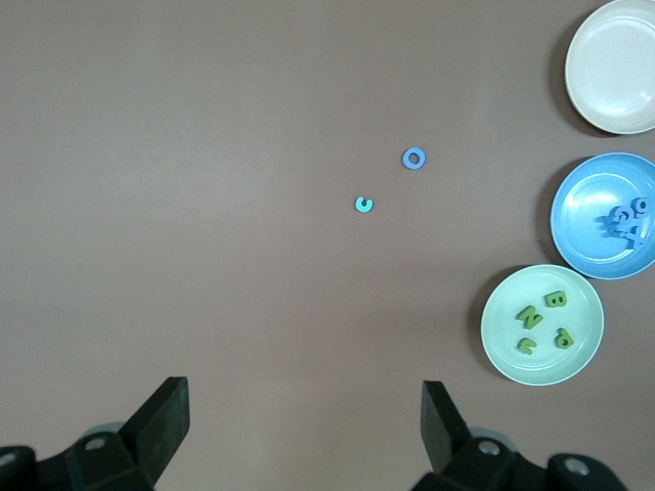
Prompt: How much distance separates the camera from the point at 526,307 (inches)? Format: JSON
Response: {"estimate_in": 25.3}

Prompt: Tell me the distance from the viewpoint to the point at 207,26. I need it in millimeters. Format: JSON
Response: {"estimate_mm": 599}

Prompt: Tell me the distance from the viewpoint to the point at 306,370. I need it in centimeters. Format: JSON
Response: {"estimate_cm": 65.4}

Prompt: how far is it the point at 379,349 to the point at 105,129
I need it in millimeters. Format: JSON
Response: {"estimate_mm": 556}

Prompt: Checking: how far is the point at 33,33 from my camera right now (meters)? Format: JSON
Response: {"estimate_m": 0.597}

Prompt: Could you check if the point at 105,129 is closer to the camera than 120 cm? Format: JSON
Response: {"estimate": true}

